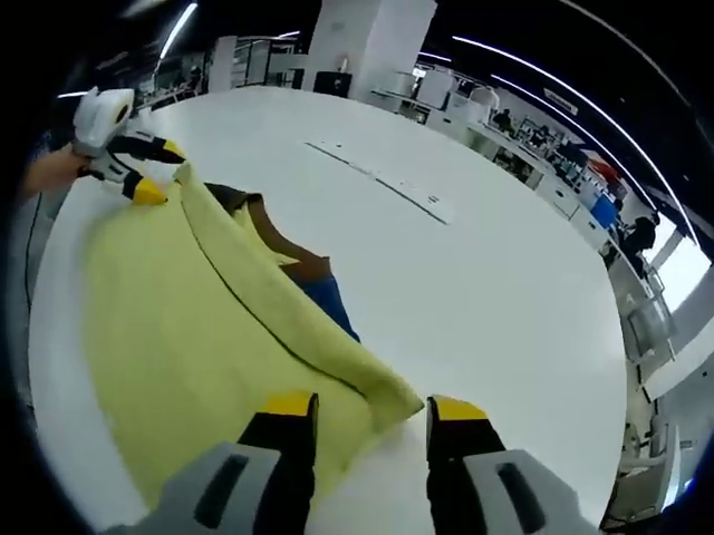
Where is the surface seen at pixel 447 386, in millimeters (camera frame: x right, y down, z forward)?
(58, 74, 151)

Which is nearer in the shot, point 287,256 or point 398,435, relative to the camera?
point 398,435

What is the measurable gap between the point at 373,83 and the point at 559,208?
2.308 metres

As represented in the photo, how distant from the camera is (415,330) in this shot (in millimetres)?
175

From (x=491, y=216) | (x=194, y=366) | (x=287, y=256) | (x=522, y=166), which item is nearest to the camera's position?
(x=194, y=366)

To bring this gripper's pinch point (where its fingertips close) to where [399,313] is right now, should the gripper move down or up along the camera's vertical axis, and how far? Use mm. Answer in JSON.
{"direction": "up", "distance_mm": 32}

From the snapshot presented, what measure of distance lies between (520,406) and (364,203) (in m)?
0.265

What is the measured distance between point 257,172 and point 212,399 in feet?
0.918

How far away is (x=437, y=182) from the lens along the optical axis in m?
0.358

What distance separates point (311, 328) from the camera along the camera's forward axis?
0.432 ft

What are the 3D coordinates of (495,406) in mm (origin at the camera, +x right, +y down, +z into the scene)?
(100, 96, 146)

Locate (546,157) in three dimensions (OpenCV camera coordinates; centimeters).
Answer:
(376.2, -266.2, 334.3)

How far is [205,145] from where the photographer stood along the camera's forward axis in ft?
1.021

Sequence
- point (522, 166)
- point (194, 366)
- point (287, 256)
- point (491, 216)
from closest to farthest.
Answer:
point (194, 366) → point (287, 256) → point (491, 216) → point (522, 166)

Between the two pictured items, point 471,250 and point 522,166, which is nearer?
point 471,250

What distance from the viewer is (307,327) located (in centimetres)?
13.2

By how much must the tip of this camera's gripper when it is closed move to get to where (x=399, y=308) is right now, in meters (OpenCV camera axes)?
(0.015, -0.036, 0.057)

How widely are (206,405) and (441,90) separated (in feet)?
8.195

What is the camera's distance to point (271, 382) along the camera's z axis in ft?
0.377

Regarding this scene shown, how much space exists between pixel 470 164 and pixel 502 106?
17.827 feet

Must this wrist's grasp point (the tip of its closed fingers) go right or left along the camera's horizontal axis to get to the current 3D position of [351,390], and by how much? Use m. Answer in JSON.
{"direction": "left", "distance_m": 0.020}

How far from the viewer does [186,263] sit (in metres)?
0.149

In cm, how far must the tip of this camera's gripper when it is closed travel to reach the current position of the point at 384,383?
0.8

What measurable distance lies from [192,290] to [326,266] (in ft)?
0.356

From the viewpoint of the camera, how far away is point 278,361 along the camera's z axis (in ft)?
0.405

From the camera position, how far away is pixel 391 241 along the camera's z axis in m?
0.232

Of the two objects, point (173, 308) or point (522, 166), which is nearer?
point (173, 308)
